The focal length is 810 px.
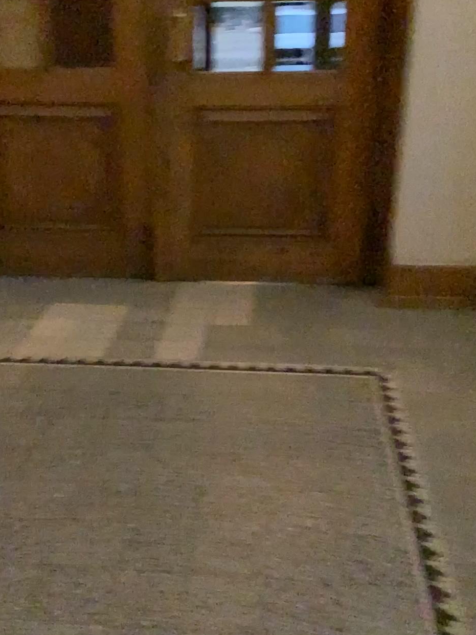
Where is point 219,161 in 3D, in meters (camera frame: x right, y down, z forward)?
(-0.10, -0.78, 4.07)

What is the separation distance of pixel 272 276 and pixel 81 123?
125 cm

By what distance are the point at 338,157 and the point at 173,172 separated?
2.71 feet

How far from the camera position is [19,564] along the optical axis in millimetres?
2185

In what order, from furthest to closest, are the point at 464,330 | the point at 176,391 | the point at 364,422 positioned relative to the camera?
the point at 464,330 → the point at 176,391 → the point at 364,422

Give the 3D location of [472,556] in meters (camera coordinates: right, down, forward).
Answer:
(0.64, 0.65, 2.26)

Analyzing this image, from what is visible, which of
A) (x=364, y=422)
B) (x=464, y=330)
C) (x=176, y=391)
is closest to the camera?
(x=364, y=422)

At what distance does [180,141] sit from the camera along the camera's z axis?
159 inches

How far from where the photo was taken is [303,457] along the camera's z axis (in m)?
2.72

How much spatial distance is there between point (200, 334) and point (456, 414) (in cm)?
119

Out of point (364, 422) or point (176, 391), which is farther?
point (176, 391)

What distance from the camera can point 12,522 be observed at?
7.72ft

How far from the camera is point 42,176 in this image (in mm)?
4159

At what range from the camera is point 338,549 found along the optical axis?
2.29m

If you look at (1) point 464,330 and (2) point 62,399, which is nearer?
(2) point 62,399

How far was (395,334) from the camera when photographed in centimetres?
367

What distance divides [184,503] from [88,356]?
1.11 m

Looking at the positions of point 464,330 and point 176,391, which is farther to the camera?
point 464,330

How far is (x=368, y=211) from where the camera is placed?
4154mm

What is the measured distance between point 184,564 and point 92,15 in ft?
8.96

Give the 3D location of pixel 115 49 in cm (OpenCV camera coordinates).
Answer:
(-59, -129, 388)

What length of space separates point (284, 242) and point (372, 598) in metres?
2.38

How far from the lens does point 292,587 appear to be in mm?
2143
